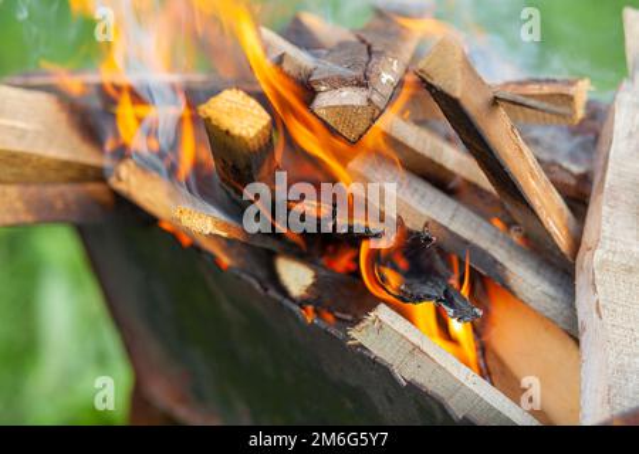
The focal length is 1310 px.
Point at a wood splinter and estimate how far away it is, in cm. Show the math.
Location: (499, 148)
Edge pixels: (433, 48), (572, 258)
Span in the image = √((572 - 433)² + (258 - 48)²) = 252 px
Actual span ≈ 18.0 cm
Distance from the camera = focal length · actual span / span in the image = 1310 · 18.0 / 252 = 93.6 cm
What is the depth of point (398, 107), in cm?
109.7
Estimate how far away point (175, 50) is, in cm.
120.1
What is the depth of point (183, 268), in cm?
123.4
